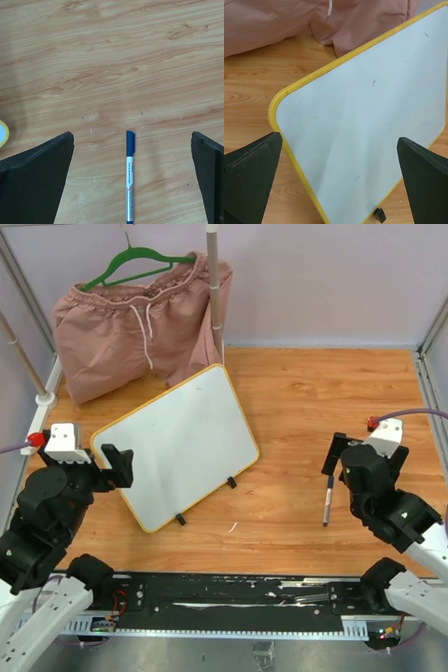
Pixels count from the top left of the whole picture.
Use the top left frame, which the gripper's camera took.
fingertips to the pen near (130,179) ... 0.181 m.
